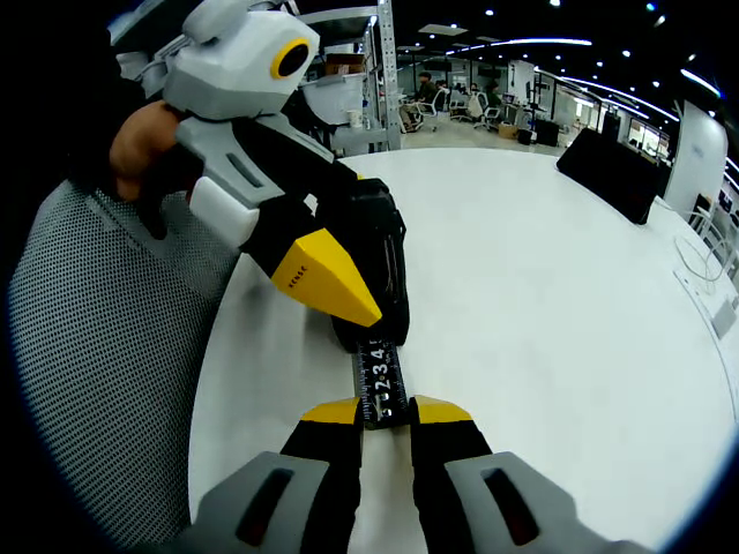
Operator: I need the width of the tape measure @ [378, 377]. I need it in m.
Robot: About 0.024 meters
